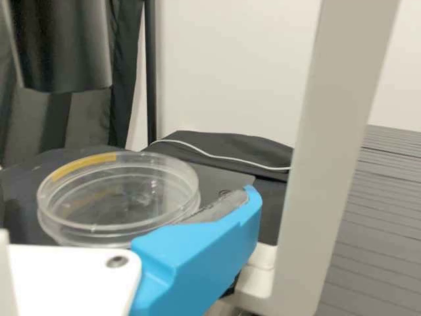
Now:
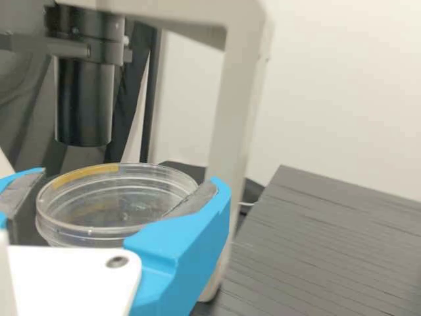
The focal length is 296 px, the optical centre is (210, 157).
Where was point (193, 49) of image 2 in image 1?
out of view
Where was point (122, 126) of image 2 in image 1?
[123, 91]
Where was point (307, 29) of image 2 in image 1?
out of view
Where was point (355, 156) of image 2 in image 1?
[398, 96]
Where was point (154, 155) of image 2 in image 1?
[163, 121]
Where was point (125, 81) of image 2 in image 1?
[120, 38]
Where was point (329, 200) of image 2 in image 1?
[391, 149]
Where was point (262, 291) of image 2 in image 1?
[367, 290]
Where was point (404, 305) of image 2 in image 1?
out of view
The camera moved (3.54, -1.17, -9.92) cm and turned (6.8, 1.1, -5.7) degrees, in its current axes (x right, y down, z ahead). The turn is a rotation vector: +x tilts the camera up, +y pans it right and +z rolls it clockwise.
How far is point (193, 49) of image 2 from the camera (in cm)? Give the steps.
Same point in image 1: out of view, so can't triangulate
Depth ~ 90.1 cm
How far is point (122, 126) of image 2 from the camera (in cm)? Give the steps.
Same point in image 1: (123, 91)
Lens distortion: small
Corrected for the turn = (123, 91) rotated by (-6.8, -1.1, 5.7) degrees = (124, 118)
Shift in y = 118 - 126 = -8 px, too small to triangulate
Depth ~ 104.1 cm
